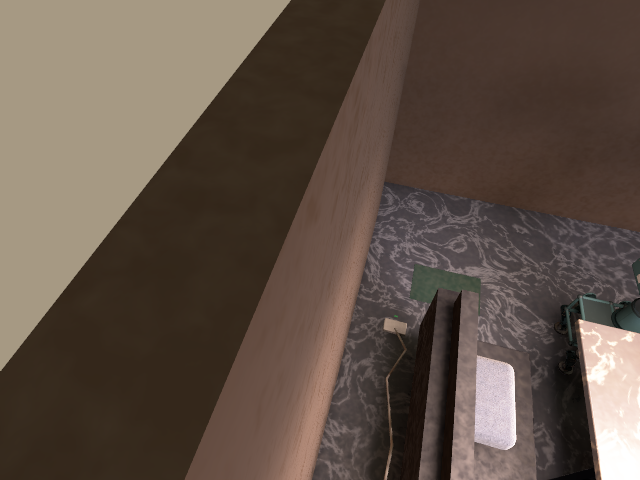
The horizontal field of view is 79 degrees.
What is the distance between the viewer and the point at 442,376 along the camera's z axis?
2.01 m

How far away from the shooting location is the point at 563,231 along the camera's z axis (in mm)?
3582

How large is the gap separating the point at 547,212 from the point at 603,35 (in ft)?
5.33

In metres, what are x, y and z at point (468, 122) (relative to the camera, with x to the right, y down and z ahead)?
(1.221, -0.966, 3.214)

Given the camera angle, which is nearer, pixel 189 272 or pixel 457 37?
pixel 189 272

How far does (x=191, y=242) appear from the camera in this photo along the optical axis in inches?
14.98

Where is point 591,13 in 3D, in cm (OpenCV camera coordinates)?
(169.1, -141.0, 243.4)

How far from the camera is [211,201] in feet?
1.36

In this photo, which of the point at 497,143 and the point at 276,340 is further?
the point at 497,143

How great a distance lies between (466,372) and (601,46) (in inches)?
91.24

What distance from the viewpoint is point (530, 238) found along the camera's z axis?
3526 mm

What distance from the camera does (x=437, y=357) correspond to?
6.808ft

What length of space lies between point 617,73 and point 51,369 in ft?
11.35

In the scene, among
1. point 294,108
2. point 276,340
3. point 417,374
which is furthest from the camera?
point 417,374

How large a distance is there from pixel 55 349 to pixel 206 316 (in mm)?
119

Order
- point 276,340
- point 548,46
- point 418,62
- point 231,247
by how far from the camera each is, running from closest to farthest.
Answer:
point 231,247
point 276,340
point 548,46
point 418,62

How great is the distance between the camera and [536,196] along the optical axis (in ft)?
11.79

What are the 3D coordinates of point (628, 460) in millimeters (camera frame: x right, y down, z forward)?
(1426, 1019, 1808)

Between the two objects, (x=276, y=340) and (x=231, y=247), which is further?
(x=276, y=340)

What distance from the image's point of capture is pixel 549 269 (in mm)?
3323

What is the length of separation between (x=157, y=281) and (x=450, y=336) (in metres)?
2.05

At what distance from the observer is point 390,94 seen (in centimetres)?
152.5

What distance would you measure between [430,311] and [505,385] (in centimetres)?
56.3
